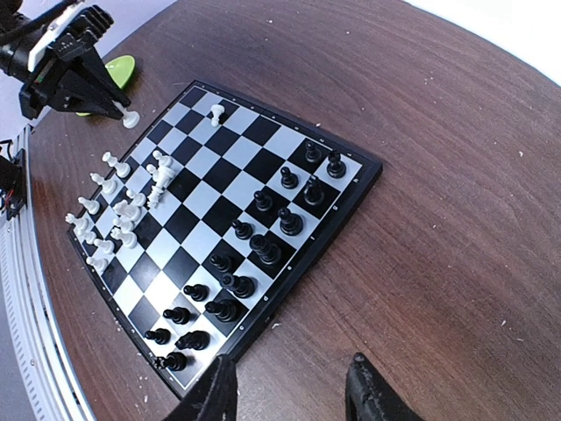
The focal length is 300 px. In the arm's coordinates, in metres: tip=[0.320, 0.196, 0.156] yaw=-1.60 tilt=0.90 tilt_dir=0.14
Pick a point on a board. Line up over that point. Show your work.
Board: pixel (224, 162)
Where the gripper would land: (328, 355)
Gap right in the image ≈ -0.091 m
Gap up in the image ≈ 0.185 m
Image right, in the arm's axes = (cos(yaw), sin(yaw)) = (cos(-1.60), sin(-1.60)) = (-0.029, -1.000)
Image up, in the arm's axes = (-sin(yaw), cos(yaw)) = (1.000, -0.029)
Move = gap right × image right + gap up × image up = -0.091 × (-0.029, -1.000) + 0.185 × (1.000, -0.029) = (0.188, 0.086) m
Target = tip + move = (0.320, 0.196) + (0.188, 0.086) = (0.508, 0.282) m
Length of the move = √(0.188² + 0.086²) = 0.207 m
Lined up to begin with (within 0.02 m)? 0.207 ≥ 0.02, so no
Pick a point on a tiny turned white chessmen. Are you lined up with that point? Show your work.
Tiny turned white chessmen: pixel (216, 110)
Where the gripper would land: (328, 355)
Gap right in the image ≈ -0.103 m
Gap up in the image ≈ 0.252 m
Image right, in the arm's axes = (cos(yaw), sin(yaw)) = (cos(-1.60), sin(-1.60)) = (-0.029, -1.000)
Image up, in the arm's axes = (-sin(yaw), cos(yaw)) = (1.000, -0.029)
Move = gap right × image right + gap up × image up = -0.103 × (-0.029, -1.000) + 0.252 × (1.000, -0.029) = (0.255, 0.096) m
Target = tip + move = (0.320, 0.196) + (0.255, 0.096) = (0.575, 0.292) m
Length of the move = √(0.255² + 0.096²) = 0.272 m
Lined up (within 0.02 m)? 0.272 ≥ 0.02, so no
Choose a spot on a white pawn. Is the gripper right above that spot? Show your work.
White pawn: pixel (108, 184)
Where the gripper would land: (328, 355)
Gap right in the image ≈ -0.251 m
Gap up in the image ≈ 0.182 m
Image right, in the arm's axes = (cos(yaw), sin(yaw)) = (cos(-1.60), sin(-1.60)) = (-0.029, -1.000)
Image up, in the arm's axes = (-sin(yaw), cos(yaw)) = (1.000, -0.029)
Move = gap right × image right + gap up × image up = -0.251 × (-0.029, -1.000) + 0.182 × (1.000, -0.029) = (0.189, 0.246) m
Target = tip + move = (0.320, 0.196) + (0.189, 0.246) = (0.509, 0.442) m
Length of the move = √(0.189² + 0.246²) = 0.310 m
Lined up (within 0.02 m)? 0.310 ≥ 0.02, so no
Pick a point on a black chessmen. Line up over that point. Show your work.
Black chessmen: pixel (242, 285)
Where the gripper would land: (328, 355)
Gap right in the image ≈ -0.065 m
Gap up in the image ≈ 0.057 m
Image right, in the arm's axes = (cos(yaw), sin(yaw)) = (cos(-1.60), sin(-1.60)) = (-0.029, -1.000)
Image up, in the arm's axes = (-sin(yaw), cos(yaw)) = (1.000, -0.029)
Move = gap right × image right + gap up × image up = -0.065 × (-0.029, -1.000) + 0.057 × (1.000, -0.029) = (0.059, 0.063) m
Target = tip + move = (0.320, 0.196) + (0.059, 0.063) = (0.379, 0.259) m
Length of the move = √(0.059² + 0.063²) = 0.086 m
Lined up to begin with (within 0.02 m)? 0.086 ≥ 0.02, so no
